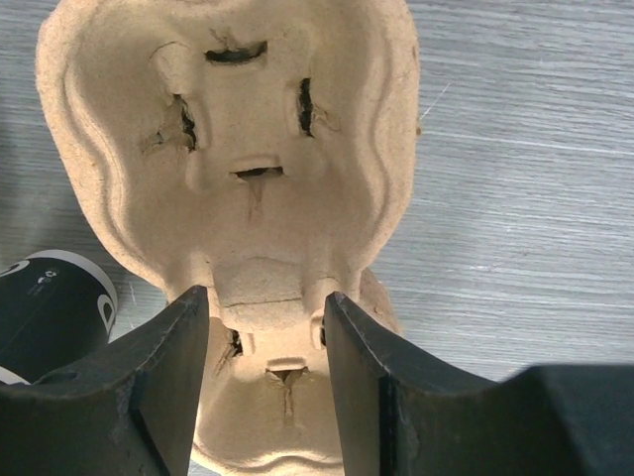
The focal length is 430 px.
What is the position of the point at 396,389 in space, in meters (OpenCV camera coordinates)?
(0.011, 0.022, 0.063)

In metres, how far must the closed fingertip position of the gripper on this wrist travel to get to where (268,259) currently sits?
0.013

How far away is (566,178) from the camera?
0.231 m

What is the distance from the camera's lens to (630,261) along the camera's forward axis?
260 millimetres

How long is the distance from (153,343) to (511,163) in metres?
0.198

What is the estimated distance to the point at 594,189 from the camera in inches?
9.29

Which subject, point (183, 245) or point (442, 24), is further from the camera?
point (442, 24)

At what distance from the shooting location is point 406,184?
13.4 centimetres

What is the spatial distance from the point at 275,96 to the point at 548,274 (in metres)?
0.194

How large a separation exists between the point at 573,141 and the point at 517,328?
117 mm

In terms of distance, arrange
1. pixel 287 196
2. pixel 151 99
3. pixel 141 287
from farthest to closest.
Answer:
pixel 141 287
pixel 287 196
pixel 151 99

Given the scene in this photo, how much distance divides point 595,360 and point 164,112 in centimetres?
30.4

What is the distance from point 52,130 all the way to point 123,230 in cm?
3.7

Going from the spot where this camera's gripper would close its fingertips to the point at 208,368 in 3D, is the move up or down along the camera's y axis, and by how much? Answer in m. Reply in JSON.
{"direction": "down", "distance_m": 0.039}

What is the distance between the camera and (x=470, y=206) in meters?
0.234

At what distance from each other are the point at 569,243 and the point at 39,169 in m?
0.284

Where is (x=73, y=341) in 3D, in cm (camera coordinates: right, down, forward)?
(-10.7, 4.6, 17.7)

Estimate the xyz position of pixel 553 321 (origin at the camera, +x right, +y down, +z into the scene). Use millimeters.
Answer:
(144, 51, 276)

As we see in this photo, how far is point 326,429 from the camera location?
207mm

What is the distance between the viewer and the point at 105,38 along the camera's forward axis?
0.113 m

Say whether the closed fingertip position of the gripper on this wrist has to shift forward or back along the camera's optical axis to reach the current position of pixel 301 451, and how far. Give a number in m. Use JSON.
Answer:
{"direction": "forward", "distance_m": 0.052}

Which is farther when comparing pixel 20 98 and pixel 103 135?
pixel 20 98

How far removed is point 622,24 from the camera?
0.654ft

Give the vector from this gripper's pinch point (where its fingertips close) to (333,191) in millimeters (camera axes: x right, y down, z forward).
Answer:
(24, -37, 11)

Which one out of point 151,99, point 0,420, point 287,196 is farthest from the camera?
point 287,196

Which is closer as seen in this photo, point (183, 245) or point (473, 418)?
point (473, 418)

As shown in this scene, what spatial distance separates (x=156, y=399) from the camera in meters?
0.075
